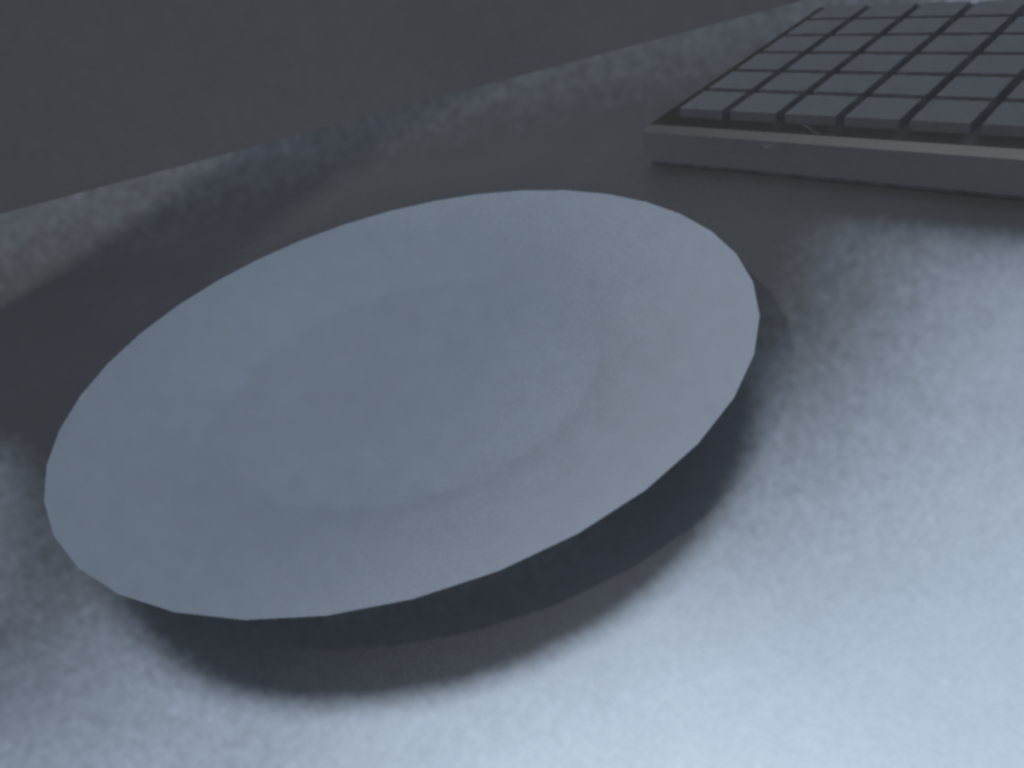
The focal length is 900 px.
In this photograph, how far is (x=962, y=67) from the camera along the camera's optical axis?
283mm

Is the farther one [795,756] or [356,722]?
[356,722]

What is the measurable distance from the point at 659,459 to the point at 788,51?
22.4 cm

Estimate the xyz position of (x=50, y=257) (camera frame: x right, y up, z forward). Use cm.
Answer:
(-18.8, 5.2, 36.6)

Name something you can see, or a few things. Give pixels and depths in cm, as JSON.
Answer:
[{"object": "plate", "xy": [401, 404], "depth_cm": 21.4}]

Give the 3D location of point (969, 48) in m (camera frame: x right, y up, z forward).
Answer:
(0.147, 0.108, 0.289)

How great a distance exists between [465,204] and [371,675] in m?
0.17

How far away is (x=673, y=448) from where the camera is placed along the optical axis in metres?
0.16

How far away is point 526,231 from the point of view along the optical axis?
26.2cm

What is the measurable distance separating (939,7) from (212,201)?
0.29 metres

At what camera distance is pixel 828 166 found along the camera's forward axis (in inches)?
10.49

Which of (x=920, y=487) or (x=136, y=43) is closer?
(x=920, y=487)

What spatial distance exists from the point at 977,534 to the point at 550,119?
10.50 inches

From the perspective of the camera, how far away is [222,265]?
12.57 inches

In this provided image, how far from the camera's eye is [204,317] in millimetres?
257

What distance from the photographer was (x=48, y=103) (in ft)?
1.83

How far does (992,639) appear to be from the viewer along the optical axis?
13.4cm

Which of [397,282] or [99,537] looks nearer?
[99,537]
